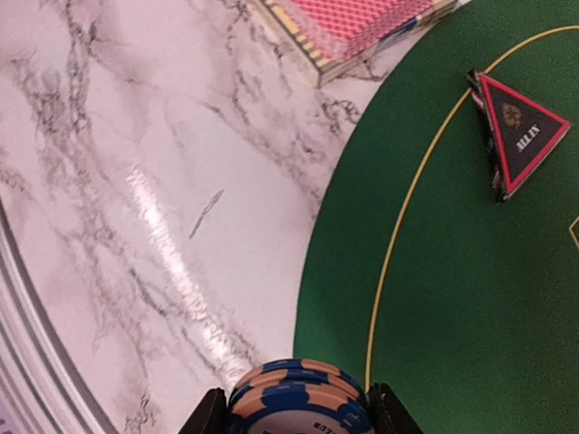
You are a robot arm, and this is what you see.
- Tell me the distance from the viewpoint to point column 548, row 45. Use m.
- Roughly 0.157 metres from the viewpoint.
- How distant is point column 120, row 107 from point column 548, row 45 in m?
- approx 0.250 metres
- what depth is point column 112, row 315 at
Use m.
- 0.173 metres from the camera.
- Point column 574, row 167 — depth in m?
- I'd say 0.158 metres.
